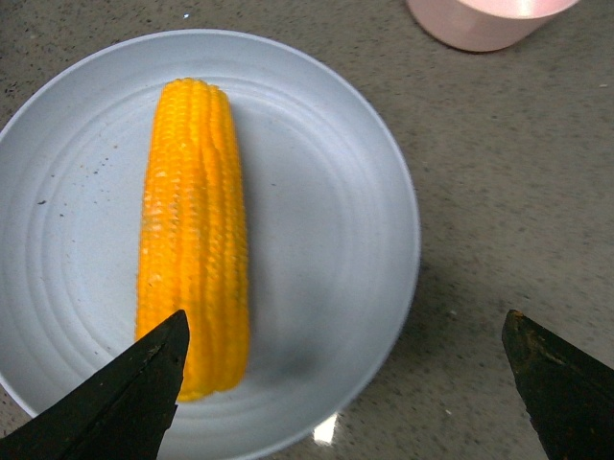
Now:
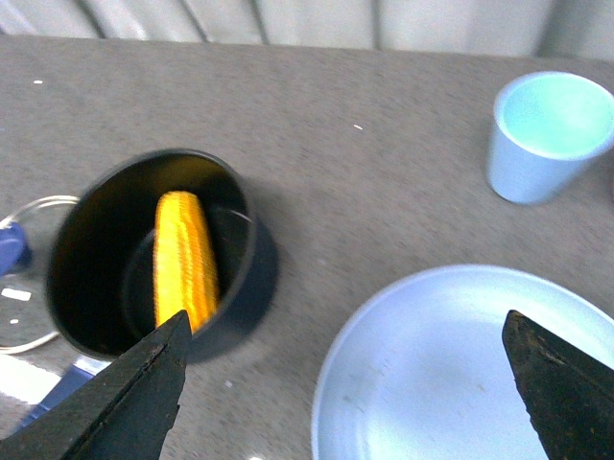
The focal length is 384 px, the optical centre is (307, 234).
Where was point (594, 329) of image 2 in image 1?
[333, 120]
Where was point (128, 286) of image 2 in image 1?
out of view
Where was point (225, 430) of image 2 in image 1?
out of view
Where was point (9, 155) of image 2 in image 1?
out of view
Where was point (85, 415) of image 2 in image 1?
on the gripper
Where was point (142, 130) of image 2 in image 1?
out of view
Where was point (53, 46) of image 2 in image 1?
out of view
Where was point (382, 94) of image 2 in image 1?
out of view
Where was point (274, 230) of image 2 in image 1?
out of view
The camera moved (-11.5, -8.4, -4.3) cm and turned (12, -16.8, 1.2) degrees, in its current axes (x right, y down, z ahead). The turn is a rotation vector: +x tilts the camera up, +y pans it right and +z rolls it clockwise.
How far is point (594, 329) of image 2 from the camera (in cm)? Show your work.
Match in image 1: (333, 120)
Lens distortion: small
Corrected for the turn = (333, 120) rotated by (-12, 16.8, -1.2) degrees = (447, 198)
Parallax in x = 447 - 594 = -147 px
Pixels from centre = 447 - 307 = 140 px
Depth = (focal length * move right - pixels from centre * move ahead) / parallax = (384 * (-11.5) - 140 * (-4.3)) / (-147) = (-4416 - (-602)) / (-147) = -3814 / (-147) = 25.9 cm
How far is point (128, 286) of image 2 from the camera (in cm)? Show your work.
Match in image 1: out of view, so can't triangulate
Depth by eye: about 35.9 cm
